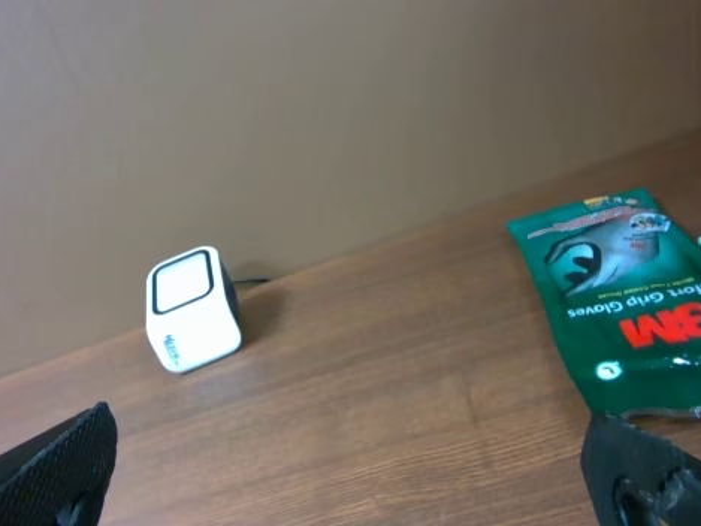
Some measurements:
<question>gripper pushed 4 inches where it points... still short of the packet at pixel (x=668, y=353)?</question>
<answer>yep</answer>
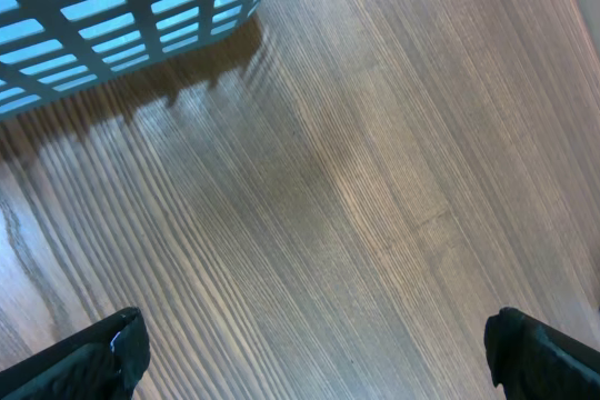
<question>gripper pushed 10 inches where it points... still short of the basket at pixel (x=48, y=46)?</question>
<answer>nope</answer>
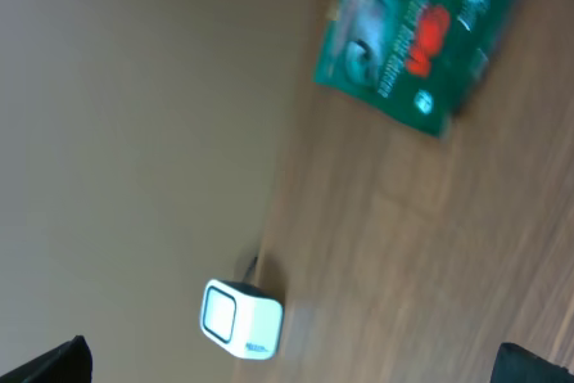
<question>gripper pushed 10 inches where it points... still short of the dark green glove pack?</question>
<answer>yep</answer>
